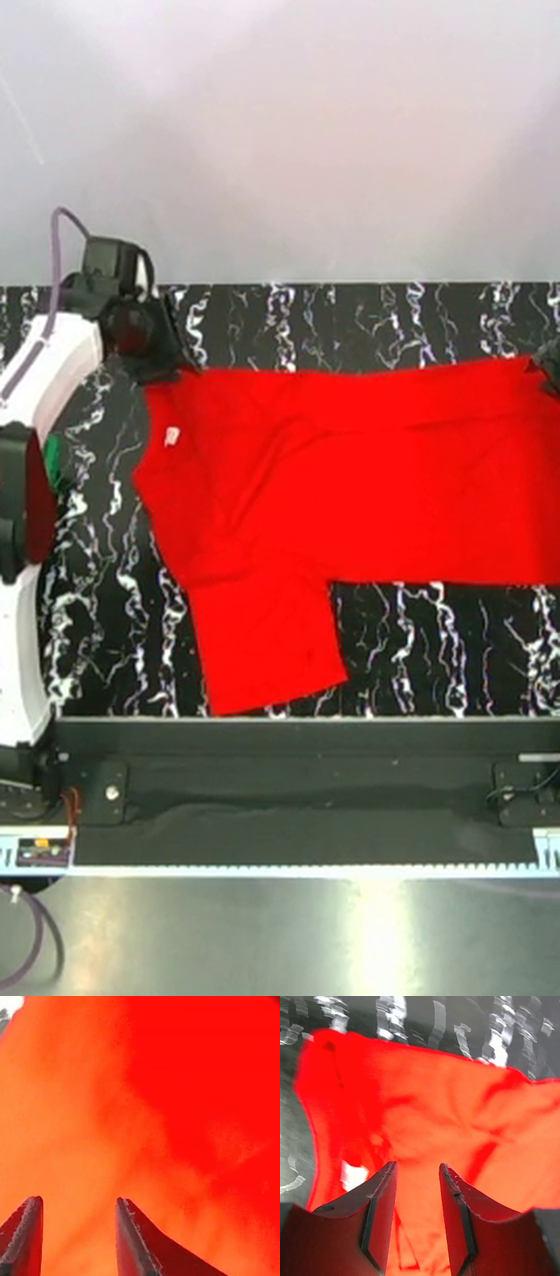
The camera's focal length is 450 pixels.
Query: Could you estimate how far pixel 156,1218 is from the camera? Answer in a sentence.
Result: The depth is 20.5 cm.
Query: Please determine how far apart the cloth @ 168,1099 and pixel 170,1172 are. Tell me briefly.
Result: Looks like 3.2 cm.
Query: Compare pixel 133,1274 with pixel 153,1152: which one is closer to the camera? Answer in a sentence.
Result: Pixel 133,1274 is closest.
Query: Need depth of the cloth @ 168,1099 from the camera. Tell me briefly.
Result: Roughly 18.4 cm.
